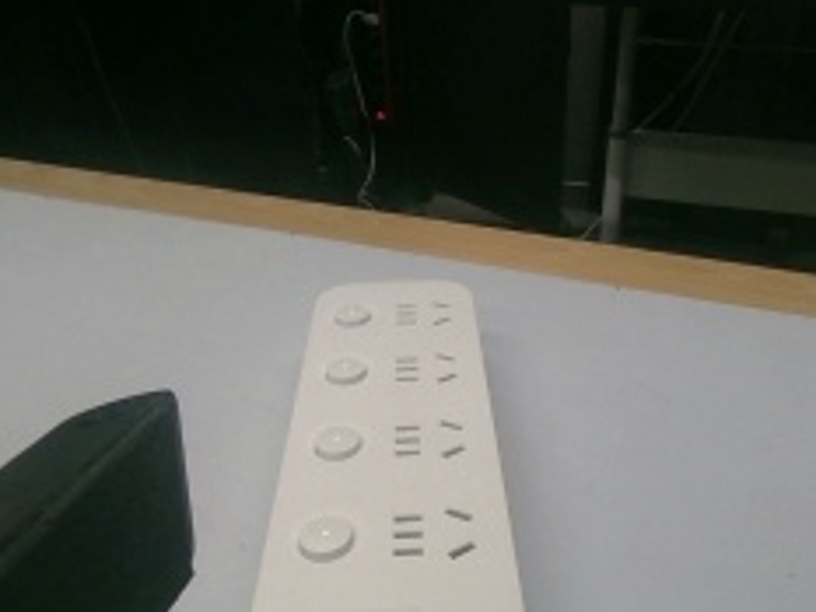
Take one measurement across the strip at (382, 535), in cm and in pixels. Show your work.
Physical size ≈ 6.8 cm
Edges: (267, 535), (513, 535)
Size in pixels = 513 - 267 = 246 px
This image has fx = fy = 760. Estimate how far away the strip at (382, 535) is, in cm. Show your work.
Distance = focal length × physical size / size in pixels = 760 × 6.8 / 246 = 21.0 cm
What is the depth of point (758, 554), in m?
0.244
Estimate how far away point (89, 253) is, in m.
0.455
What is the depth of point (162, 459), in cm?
8.5
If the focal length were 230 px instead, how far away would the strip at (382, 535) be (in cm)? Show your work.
Distance = focal length × physical size / size in pixels = 230 × 6.8 / 246 = 6.4 cm
